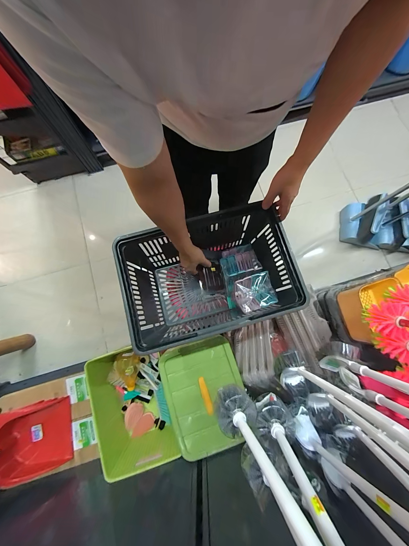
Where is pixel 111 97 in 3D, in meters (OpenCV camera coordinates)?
(-0.090, -0.170, 0.197)

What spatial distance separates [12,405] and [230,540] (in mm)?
1015

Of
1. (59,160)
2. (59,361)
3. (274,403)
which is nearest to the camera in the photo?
(274,403)

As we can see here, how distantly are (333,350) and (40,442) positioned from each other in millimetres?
1228

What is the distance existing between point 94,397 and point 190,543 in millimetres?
629

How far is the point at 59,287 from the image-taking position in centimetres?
130.8

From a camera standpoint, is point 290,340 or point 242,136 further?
point 290,340

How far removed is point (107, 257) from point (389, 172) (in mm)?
2389

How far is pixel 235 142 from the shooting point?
1.359 feet

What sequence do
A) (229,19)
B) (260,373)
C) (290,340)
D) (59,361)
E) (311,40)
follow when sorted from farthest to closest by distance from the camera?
(59,361), (290,340), (260,373), (311,40), (229,19)

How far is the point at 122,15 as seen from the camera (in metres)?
0.152

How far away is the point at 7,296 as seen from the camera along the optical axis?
1245 mm

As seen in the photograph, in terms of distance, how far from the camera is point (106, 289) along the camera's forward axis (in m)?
1.315

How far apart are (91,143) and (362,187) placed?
2.229 metres

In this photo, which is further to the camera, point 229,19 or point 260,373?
point 260,373

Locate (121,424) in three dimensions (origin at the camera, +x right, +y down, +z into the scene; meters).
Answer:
(-0.357, 0.651, 0.876)

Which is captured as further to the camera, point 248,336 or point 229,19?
point 248,336

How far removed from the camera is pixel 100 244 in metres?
1.355

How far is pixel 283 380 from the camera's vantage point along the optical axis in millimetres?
513

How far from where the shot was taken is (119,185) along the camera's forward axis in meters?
1.478

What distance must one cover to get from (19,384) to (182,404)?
3.071 feet

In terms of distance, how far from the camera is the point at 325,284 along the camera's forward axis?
131.0 centimetres

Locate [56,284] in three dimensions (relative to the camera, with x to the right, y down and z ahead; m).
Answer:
(-0.950, 0.077, 1.309)
